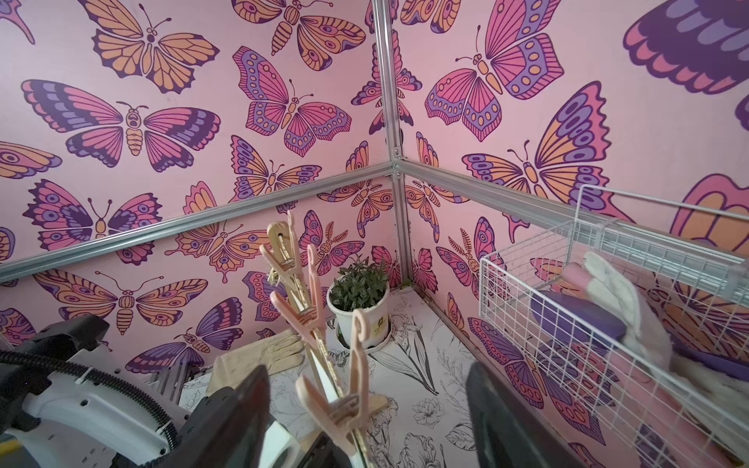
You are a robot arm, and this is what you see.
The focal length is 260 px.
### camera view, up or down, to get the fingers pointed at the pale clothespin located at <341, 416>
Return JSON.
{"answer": "down"}

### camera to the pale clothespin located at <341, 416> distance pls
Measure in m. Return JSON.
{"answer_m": 0.126}

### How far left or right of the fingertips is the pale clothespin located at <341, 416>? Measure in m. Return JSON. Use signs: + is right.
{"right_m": -0.013}

